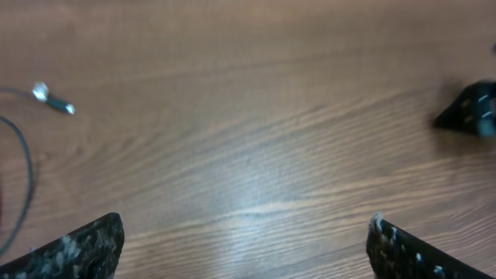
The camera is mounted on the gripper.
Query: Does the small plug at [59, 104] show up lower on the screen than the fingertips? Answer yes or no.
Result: no
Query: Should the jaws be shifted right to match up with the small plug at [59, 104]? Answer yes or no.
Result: no
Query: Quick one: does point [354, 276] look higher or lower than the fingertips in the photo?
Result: lower
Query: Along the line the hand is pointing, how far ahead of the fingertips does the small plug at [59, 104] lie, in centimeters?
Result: 23.3 cm
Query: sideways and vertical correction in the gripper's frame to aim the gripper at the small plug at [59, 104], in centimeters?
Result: 24.1 cm to the left and 2.6 cm down
